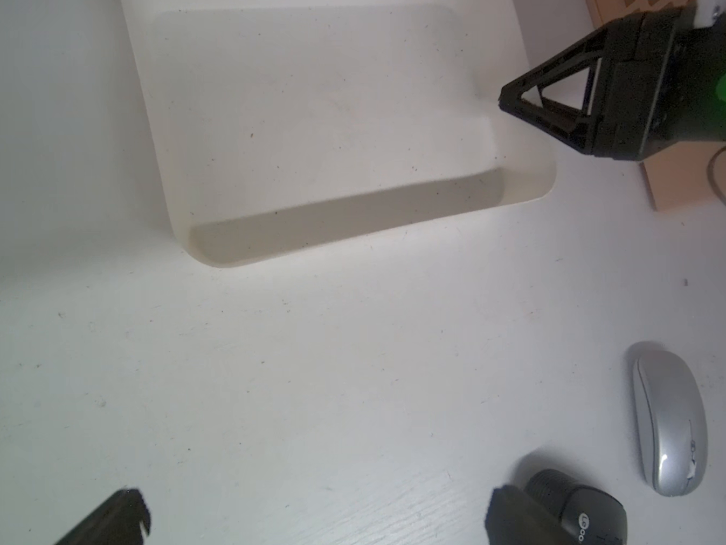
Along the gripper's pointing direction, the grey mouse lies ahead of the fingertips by 0.17m.
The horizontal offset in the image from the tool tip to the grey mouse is 0.29m right.
